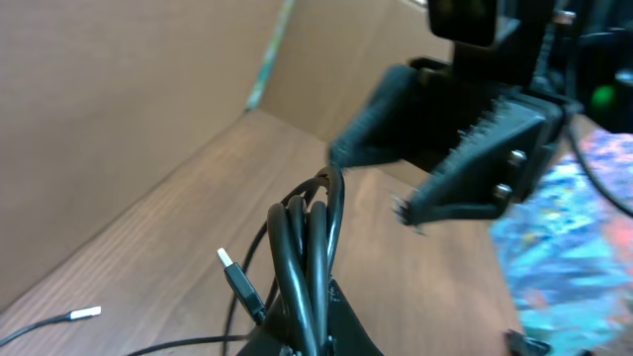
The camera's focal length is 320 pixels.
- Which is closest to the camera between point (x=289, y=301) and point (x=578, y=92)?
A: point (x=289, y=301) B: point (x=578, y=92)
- A
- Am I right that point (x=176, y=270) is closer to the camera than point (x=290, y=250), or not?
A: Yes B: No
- B
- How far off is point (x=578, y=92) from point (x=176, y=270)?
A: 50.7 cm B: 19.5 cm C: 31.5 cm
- A
